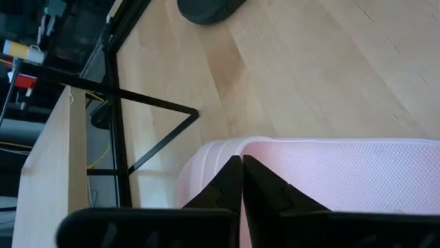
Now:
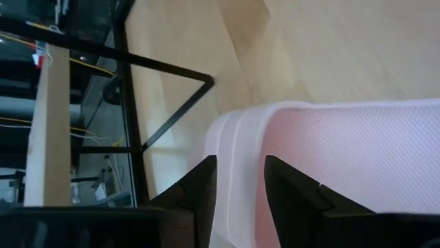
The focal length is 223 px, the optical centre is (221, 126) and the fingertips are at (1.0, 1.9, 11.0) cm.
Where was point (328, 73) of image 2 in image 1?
[288, 115]
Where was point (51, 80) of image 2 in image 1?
[71, 116]
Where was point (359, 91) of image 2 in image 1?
[309, 130]
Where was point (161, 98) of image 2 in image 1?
[150, 126]
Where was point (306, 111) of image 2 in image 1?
[271, 143]
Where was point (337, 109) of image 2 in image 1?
[292, 143]
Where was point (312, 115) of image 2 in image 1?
[275, 146]
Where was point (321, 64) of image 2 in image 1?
[282, 108]
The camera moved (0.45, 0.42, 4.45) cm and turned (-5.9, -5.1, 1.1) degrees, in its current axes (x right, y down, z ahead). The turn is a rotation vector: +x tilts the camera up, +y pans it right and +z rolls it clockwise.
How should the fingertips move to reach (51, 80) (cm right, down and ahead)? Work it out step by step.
Match in image 1: (71, 116)
Lens distortion: small
Without the rotation = (71, 116) rotated by (5.9, 5.1, -1.1) degrees = (97, 97)
Shift in x = 97 - 51 = 46 px
Pixels from centre = 97 - 221 = -124 px
Depth = (focal length × move right - pixels from centre × move ahead) / shift = (223 × 0.45 - (-124) × 4.45) / 46 = (100.35 - (-551.8)) / 46 = 652.15 / 46 = 14.2 cm
Right of the camera ≈ -11.0 cm
Down from the camera ≈ -2.9 cm
Offset = (right, down, depth) - fingertips = (-11.0, -2.9, 14.2) - (1.0, 1.9, 11.0) = (-12.0, -4.8, 3.2) cm
Would closing now pinch that exact spot? no
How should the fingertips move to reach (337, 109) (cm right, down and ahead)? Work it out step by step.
Match in image 1: (292, 143)
Lens distortion: small
Without the rotation = (292, 143) rotated by (5.9, 5.1, -1.1) degrees = (314, 119)
Shift in x = 314 - 337 = -23 px
Pixels from centre = 314 - 221 = 93 px
Depth = (focal length × move right - pixels from centre × move ahead) / shift = (223 × 0.45 - 93 × 4.45) / (-23) = (100.35 - 413.85) / (-23) = -313.5 / (-23) = 13.6 cm
Right of the camera = (x - centre x) × depth / focal length = (337 - 221) × 13.6 / 223 = 7.1 cm
Down from the camera = (y - centre y) × depth / focal length = (109 - 126) × 13.6 / 223 = -1.0 cm
Offset = (right, down, depth) - fingertips = (7.1, -1.0, 13.6) - (1.0, 1.9, 11.0) = (6.1, -2.9, 2.6) cm
Would closing now pinch that exact spot? no
